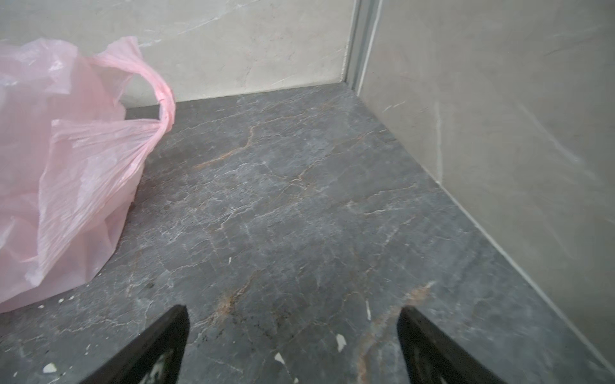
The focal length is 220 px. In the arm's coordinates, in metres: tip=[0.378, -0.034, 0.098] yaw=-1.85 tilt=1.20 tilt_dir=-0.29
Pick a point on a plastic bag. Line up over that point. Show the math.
Plastic bag: pixel (73, 152)
Spot straight below the gripper: (288, 349)
Error right in the image ≈ -0.144 m
Error up in the image ≈ 0.091 m
Image right, in the arm's axes = (cos(yaw), sin(yaw)) = (cos(-1.85), sin(-1.85)) = (-0.276, -0.961)
Image up, in the arm's axes = (-sin(yaw), cos(yaw)) = (0.961, -0.276)
Move = error right × image right + error up × image up = -0.144 × (-0.276, -0.961) + 0.091 × (0.961, -0.276) = (0.127, 0.113) m
New position = tip + move = (0.378, -0.034) + (0.127, 0.113) = (0.505, 0.079) m
Length of the move = √(0.127² + 0.113²) = 0.170 m
Already lined up (within 0.02 m)? 0.170 ≥ 0.02, so no
